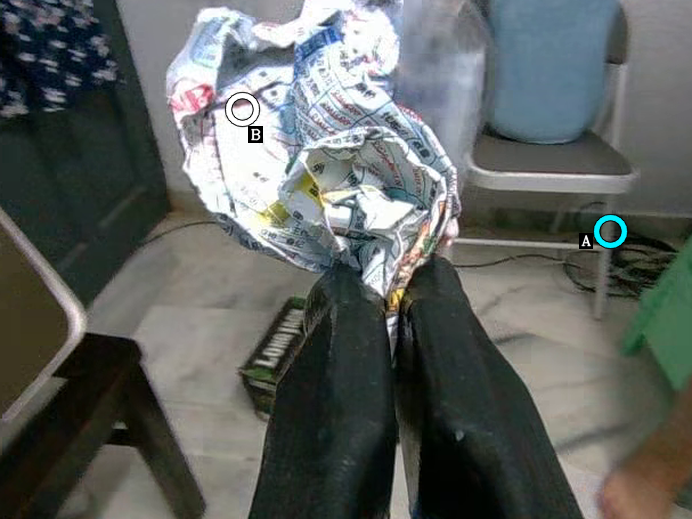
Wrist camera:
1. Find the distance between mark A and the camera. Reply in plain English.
About 1.085 meters.
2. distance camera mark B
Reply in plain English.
I'd estimate 0.103 meters.
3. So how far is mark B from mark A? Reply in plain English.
approx 1.176 meters
